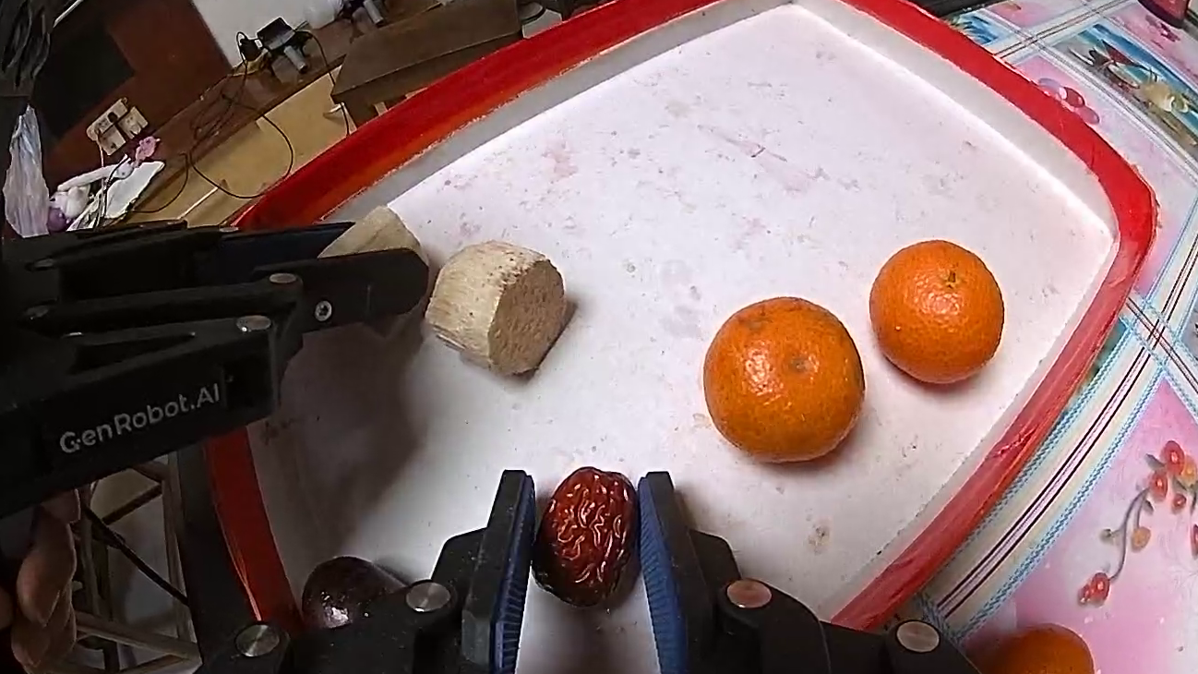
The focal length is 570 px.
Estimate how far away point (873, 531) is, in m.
0.117
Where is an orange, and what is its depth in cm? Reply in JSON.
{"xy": [783, 367], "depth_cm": 11.0}
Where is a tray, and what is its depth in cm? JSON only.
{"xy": [731, 134], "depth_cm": 19.0}
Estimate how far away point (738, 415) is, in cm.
11.5
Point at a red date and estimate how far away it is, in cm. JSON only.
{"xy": [582, 543], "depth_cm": 11.0}
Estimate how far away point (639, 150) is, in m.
0.193
